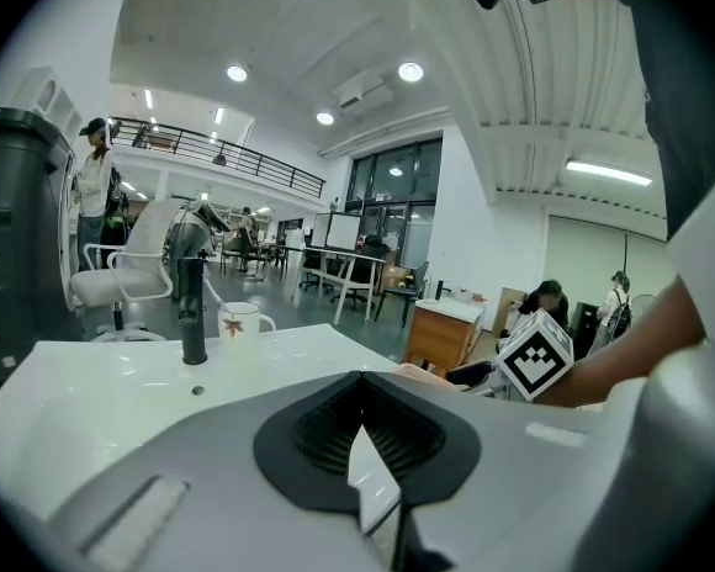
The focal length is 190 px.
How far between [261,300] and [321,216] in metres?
1.284

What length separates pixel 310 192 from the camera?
592.8 cm

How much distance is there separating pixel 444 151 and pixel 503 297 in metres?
3.505

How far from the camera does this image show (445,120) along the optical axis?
3411 millimetres

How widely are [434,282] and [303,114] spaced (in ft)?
19.592

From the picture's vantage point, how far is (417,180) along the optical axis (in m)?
4.424

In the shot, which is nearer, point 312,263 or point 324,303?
point 324,303

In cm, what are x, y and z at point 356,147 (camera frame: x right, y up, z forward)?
(-1.8, 443.3, 514.0)

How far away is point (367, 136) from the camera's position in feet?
15.139

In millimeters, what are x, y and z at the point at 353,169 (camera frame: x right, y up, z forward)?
(-145, 3953, 5709)

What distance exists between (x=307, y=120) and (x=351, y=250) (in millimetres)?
5498

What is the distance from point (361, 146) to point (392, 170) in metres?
1.352

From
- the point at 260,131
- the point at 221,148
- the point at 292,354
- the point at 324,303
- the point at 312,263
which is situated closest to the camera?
the point at 292,354

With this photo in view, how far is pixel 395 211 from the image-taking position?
4827mm

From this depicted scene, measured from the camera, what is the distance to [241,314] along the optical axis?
0.280 metres

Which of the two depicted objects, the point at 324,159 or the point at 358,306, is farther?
the point at 324,159

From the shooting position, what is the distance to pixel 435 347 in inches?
44.49

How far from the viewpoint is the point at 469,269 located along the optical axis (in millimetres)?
3391

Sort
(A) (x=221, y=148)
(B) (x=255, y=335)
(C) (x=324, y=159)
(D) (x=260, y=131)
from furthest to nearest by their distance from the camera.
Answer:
(C) (x=324, y=159), (D) (x=260, y=131), (A) (x=221, y=148), (B) (x=255, y=335)

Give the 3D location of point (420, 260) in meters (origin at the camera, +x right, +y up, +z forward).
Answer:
(1.550, 0.618, 4.397)

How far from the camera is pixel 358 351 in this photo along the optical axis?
1.394 ft

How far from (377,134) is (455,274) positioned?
4.507 m
